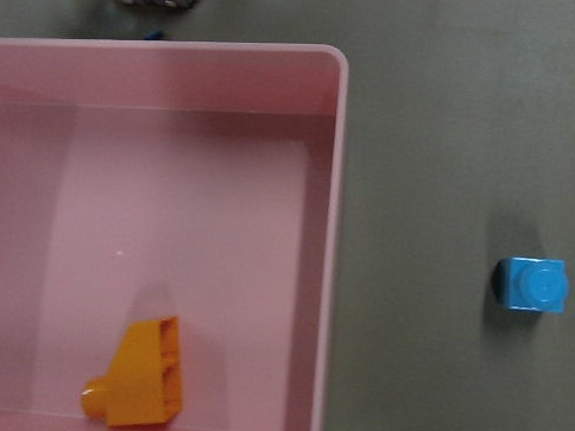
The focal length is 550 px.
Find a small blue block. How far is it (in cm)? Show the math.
Pixel: (532, 284)
Endpoints: (532, 309), (535, 259)
Apparent span = √((535 − 532)² + (309 − 259)²) = 50 px
Physical span ≈ 2.9 cm
Depth = focal length × physical span ÷ apparent span = 550 × 2.9 ÷ 50 = 31.9 cm
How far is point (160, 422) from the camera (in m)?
0.34
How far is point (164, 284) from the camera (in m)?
0.38
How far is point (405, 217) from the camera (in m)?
0.38
